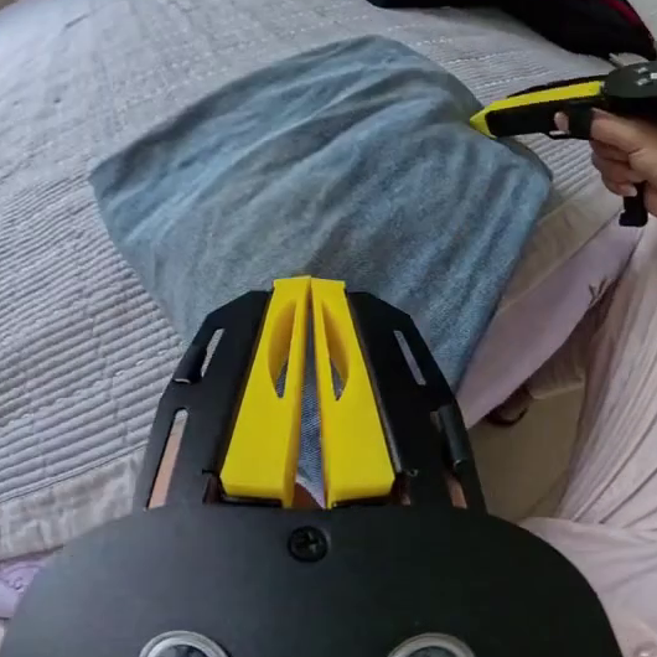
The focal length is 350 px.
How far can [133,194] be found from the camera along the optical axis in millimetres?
222

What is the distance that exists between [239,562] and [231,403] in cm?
3.8

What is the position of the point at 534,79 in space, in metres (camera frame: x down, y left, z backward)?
(-0.355, -0.317, -0.380)

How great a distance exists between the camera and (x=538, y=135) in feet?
1.062

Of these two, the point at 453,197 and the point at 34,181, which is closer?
the point at 453,197

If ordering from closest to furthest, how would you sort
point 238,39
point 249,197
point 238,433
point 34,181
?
point 238,433, point 249,197, point 34,181, point 238,39

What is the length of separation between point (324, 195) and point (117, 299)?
0.570 ft

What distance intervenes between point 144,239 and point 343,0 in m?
0.632

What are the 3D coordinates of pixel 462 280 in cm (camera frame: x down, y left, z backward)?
(-2.7, -8.2, -20.4)

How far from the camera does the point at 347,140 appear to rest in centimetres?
22.5

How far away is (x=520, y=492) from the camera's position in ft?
2.244

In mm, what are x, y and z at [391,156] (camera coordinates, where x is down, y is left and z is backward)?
(-118, -45, -222)

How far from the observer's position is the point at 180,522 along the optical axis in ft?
0.171

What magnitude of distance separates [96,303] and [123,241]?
5.8cm

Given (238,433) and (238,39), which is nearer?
(238,433)

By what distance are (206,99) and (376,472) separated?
0.295 metres

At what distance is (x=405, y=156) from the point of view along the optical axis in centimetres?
22.4

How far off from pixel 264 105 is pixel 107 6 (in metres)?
0.824

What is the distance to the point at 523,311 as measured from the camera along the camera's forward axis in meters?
0.260

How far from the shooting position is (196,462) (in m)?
0.067

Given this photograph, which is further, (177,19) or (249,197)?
(177,19)

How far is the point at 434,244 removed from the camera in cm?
20.7

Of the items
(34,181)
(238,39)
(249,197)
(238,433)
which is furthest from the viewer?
(238,39)
